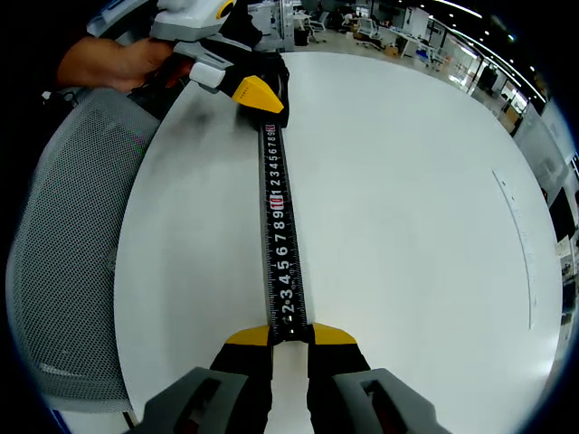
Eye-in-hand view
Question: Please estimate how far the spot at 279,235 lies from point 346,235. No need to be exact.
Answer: 6 centimetres

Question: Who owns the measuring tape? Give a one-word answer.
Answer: Unknown

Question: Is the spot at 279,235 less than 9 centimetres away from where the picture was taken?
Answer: no

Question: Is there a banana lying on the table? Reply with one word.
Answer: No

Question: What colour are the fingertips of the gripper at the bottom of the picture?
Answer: Yellow-orange

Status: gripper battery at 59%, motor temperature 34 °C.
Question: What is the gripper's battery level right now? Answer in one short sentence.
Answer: The gripper's battery is at 59%.

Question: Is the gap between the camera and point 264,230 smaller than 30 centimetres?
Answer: yes

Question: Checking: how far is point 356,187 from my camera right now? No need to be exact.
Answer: 16 centimetres

